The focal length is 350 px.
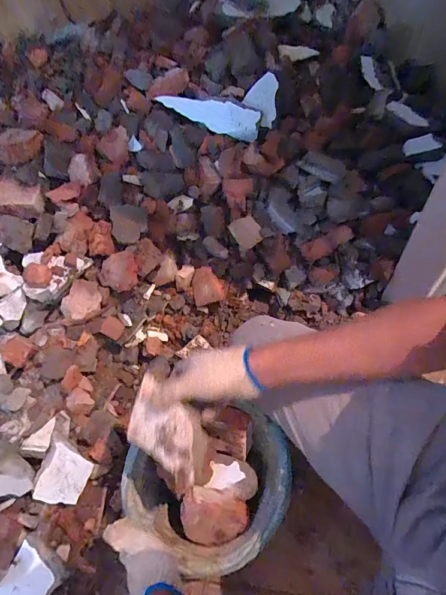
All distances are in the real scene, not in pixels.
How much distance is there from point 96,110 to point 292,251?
0.553 m

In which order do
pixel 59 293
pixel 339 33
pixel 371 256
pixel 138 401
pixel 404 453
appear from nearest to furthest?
1. pixel 404 453
2. pixel 138 401
3. pixel 59 293
4. pixel 371 256
5. pixel 339 33

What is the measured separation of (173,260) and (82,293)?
21.8 cm

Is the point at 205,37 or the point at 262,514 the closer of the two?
the point at 262,514

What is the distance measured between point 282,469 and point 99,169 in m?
0.698

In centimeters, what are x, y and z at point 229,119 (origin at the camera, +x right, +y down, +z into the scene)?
(1.5, -42.8, 83.5)

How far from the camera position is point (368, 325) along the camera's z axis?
0.424 m

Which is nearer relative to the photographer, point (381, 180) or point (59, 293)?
point (59, 293)

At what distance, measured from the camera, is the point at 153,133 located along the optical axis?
78.7 centimetres

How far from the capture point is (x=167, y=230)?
867mm

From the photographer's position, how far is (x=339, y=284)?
0.829m

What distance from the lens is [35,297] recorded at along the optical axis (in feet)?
2.249

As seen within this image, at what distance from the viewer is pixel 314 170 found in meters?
0.814

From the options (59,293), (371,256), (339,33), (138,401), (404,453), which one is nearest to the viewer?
(404,453)

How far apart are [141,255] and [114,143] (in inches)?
9.75

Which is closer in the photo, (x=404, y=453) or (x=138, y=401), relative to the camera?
(x=404, y=453)

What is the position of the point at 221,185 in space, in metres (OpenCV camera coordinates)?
(-0.003, -0.256, 0.797)

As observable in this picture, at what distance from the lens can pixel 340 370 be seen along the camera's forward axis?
434 mm

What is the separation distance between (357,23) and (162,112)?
647 millimetres

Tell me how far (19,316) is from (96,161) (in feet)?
1.208

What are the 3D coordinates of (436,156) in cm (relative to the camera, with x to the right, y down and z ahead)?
(52.0, -34.3, 84.7)

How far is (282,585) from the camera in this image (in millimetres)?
588

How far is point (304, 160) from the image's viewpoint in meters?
0.821
